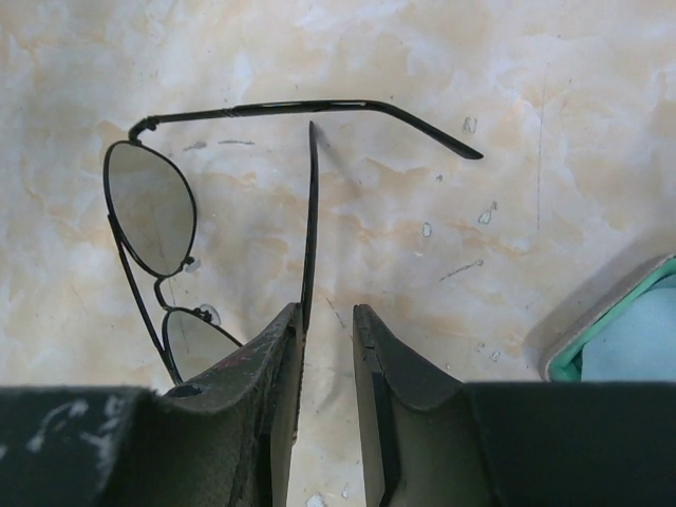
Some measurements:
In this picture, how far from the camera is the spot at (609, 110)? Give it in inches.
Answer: The camera is 6.3 inches from the spot at (609, 110).
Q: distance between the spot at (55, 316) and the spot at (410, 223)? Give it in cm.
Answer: Estimated: 19.8 centimetres.
